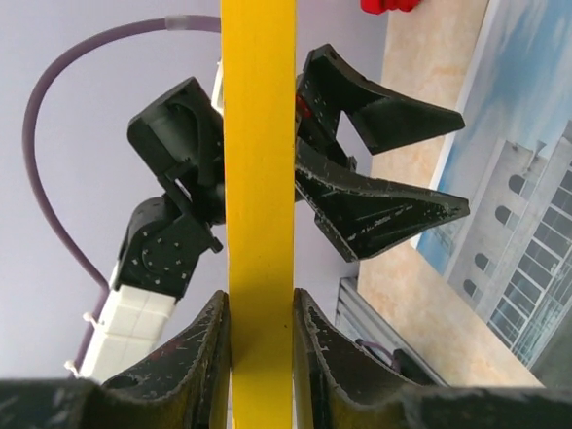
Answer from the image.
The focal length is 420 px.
gap between jaw tips and the yellow bar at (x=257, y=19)?
a: 9 cm b: 5 cm
Answer:
a
